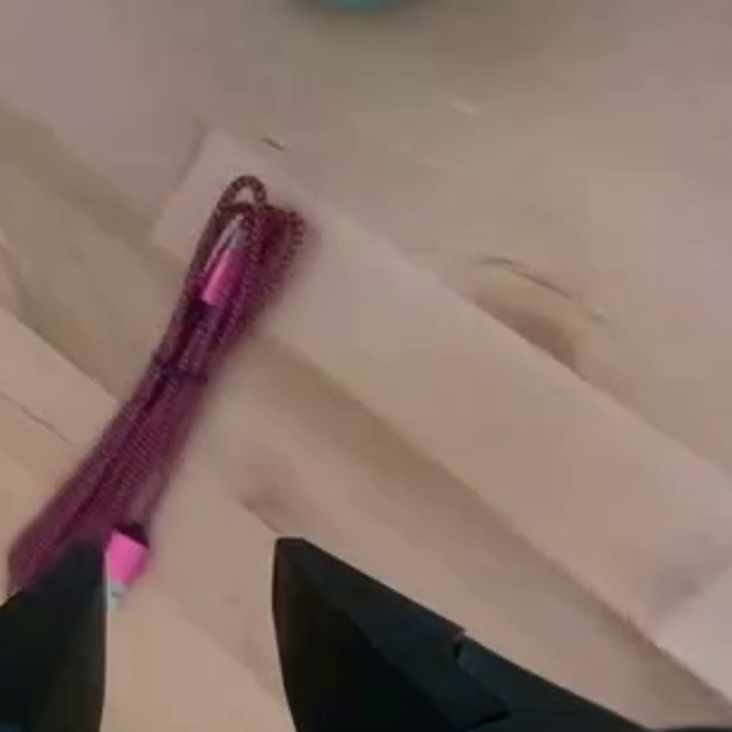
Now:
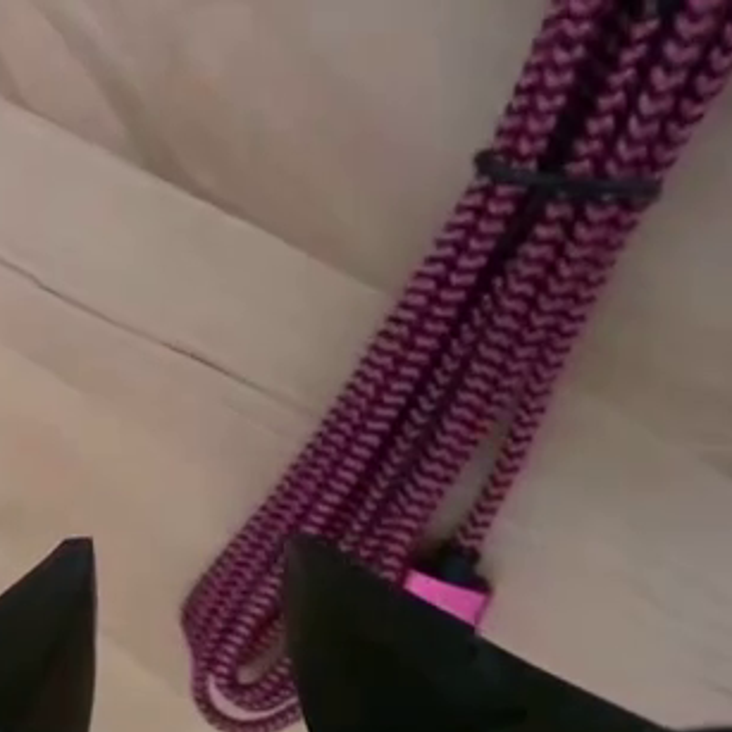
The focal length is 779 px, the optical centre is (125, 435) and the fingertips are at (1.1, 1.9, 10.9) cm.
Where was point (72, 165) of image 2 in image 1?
out of view
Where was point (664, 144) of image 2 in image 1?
[210, 362]
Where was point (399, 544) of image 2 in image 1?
[111, 521]
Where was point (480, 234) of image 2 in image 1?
[148, 387]
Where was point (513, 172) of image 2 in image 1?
[160, 363]
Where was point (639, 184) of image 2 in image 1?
[202, 376]
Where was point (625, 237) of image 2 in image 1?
[197, 395]
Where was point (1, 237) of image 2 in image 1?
out of view
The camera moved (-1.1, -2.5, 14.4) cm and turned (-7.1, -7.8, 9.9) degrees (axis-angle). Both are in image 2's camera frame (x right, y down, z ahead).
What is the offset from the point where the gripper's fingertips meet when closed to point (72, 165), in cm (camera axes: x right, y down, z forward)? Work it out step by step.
Match in image 1: out of view, so can't triangulate
Depth by eye ≈ 14.1 cm
Right of the camera = (x - centre x) * depth / focal length = (72 - 125) * 14.1 / 779 = -1.0 cm
Down from the camera = (y - centre y) * depth / focal length = (165 - 435) * 14.1 / 779 = -4.9 cm
Offset = (right, down, depth) - fingertips = (-1.0, -4.9, 14.1) - (1.1, 1.9, 10.9) = (-2.1, -6.8, 3.2) cm
Would closing now pinch that exact spot? no
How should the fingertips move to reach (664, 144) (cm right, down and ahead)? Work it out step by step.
Match in image 1: (210, 362)
Lens distortion: small
Without the rotation = (210, 362) rotated by (7.1, 7.8, -9.9) degrees = (299, 237)
Disparity in x = 299 - 664 = -365 px
Pixels from centre = 299 - 125 = 174 px
Depth = (focal length * move right - pixels from centre * move ahead) / disparity = (779 * (-1.1) - 174 * 14.4) / (-365) = (-856.9 - 2505.6) / (-365) = -3362.5 / (-365) = 9.2 cm
Right of the camera = (x - centre x) * depth / focal length = (664 - 125) * 9.2 / 779 = 6.4 cm
Down from the camera = (y - centre y) * depth / focal length = (144 - 435) * 9.2 / 779 = -3.4 cm
Offset = (right, down, depth) - fingertips = (6.4, -3.4, 9.2) - (1.1, 1.9, 10.9) = (5.3, -5.3, -1.7) cm
Would closing now pinch that exact spot? no
